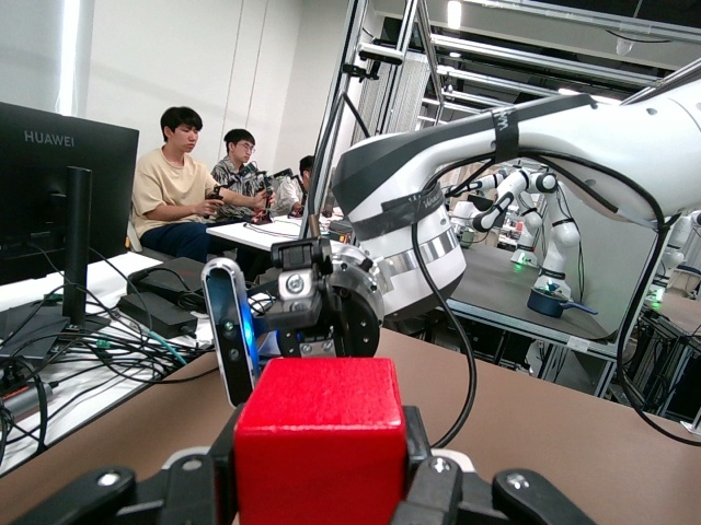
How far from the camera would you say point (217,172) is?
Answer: About 128.3in.
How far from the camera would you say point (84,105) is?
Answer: About 96.2in.
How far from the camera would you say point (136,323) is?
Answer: About 37.8in.
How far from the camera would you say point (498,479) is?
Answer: About 4.4in.
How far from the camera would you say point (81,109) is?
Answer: About 95.3in.
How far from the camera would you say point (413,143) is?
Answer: About 15.1in.
